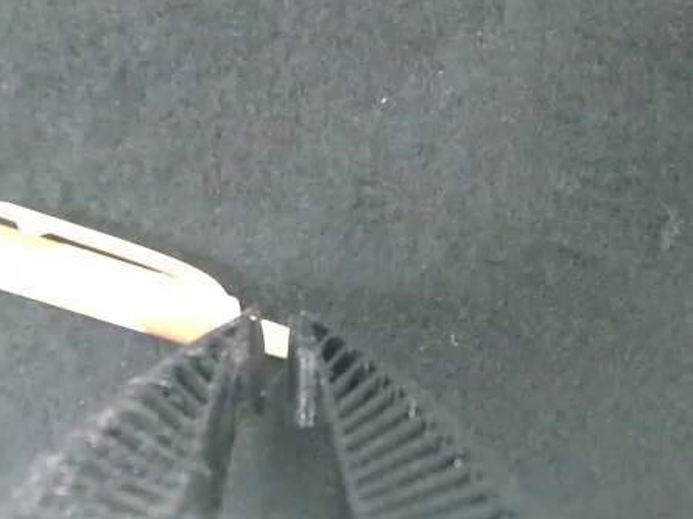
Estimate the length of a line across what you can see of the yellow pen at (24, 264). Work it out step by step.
True size ~ 1.6 cm
Edge pixels: (15, 295), (40, 213)
Size in pixels = sqrt((40 - 15)**2 + (295 - 213)**2) = 86 px
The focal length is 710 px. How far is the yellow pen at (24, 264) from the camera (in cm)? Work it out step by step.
Distance from the camera = focal length * true size / size in pixels = 710 * 1.6 / 86 = 13.2 cm
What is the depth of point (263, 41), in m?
0.14
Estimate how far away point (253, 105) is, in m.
0.14
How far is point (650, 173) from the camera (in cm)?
14.3
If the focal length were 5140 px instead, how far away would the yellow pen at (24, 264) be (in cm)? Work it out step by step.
Distance from the camera = focal length * true size / size in pixels = 5140 * 1.6 / 86 = 95.6 cm
